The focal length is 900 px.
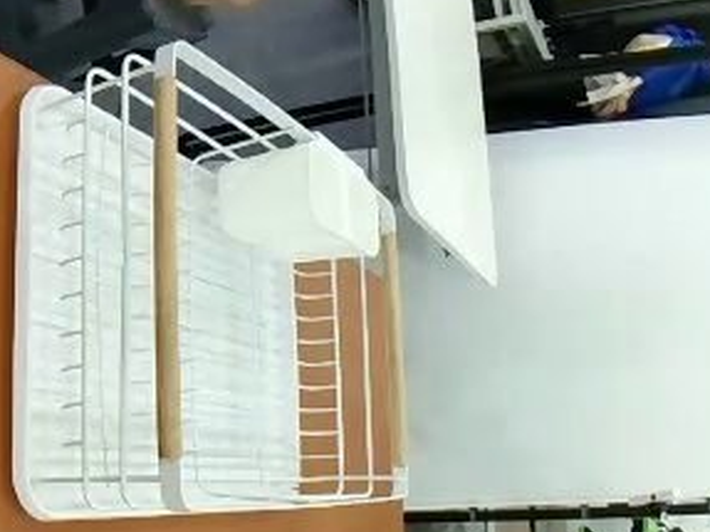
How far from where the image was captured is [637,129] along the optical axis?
6.359 ft

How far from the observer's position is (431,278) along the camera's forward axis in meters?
1.953

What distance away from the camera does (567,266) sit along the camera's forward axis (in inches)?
74.60

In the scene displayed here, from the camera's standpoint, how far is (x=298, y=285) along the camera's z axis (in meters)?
1.006

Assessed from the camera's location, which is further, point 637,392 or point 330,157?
point 637,392

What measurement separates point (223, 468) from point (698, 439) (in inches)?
50.21

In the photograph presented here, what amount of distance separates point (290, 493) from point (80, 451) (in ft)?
1.177

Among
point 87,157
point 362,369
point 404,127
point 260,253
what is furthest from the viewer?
point 404,127

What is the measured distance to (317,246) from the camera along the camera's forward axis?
813mm

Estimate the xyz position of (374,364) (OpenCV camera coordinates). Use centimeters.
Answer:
(2.7, 13.1, 119.6)

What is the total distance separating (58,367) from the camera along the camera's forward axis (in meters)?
0.600

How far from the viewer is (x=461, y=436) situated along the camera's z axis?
6.089 feet

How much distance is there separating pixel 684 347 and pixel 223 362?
1.269 m

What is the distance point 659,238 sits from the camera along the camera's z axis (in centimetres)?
186.2

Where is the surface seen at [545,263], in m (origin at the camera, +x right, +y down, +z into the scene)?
(0.409, -0.010, 1.906)

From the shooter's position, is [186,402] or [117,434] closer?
[117,434]

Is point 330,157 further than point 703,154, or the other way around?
point 703,154

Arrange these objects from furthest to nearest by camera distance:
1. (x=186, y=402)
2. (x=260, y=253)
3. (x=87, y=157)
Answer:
(x=260, y=253) > (x=186, y=402) > (x=87, y=157)

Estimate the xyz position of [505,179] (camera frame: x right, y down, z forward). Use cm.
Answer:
(33.5, -19.5, 197.5)

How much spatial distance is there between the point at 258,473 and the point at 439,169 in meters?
0.782

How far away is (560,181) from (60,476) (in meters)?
1.557

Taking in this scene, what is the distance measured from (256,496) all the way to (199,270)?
224mm

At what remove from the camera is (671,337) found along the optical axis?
1806 millimetres
